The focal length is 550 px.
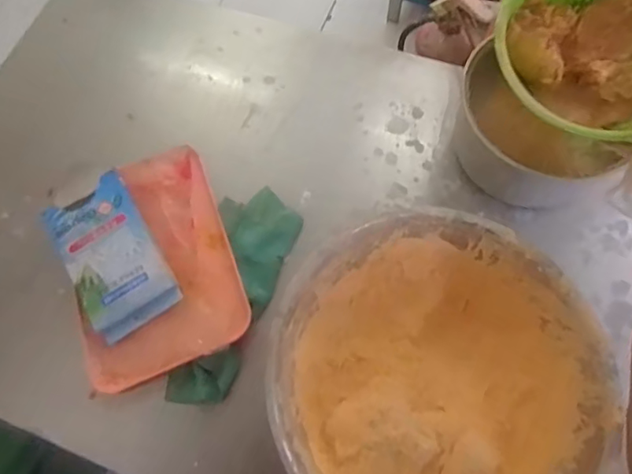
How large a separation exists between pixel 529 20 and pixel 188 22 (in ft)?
1.795

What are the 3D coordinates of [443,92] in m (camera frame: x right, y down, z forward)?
(0.201, -0.231, 0.847)

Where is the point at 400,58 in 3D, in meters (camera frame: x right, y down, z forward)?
(0.140, -0.301, 0.885)

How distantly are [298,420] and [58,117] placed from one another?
590mm

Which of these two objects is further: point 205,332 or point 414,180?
point 414,180

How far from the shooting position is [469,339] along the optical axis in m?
0.716

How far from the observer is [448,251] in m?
0.694

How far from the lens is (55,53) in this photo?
87.4 centimetres

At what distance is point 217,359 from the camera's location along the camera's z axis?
2.329 feet

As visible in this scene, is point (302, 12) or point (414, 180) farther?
point (302, 12)

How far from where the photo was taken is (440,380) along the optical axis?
0.703 metres

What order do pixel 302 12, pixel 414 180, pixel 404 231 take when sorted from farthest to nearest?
pixel 302 12 > pixel 414 180 > pixel 404 231

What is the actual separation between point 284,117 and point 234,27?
0.610 ft

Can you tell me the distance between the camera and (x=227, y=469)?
69.5cm

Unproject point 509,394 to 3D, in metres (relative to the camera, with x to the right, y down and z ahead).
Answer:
(0.229, 0.181, 0.700)

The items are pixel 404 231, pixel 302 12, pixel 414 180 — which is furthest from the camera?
pixel 302 12

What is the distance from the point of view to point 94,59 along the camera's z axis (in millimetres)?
880

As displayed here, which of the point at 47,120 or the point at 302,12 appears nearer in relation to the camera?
the point at 47,120

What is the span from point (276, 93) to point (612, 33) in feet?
1.548

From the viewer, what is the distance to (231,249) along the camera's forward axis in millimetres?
749

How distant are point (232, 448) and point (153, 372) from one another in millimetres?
131

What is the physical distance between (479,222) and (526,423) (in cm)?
24.2

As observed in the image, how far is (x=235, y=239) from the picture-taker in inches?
29.78
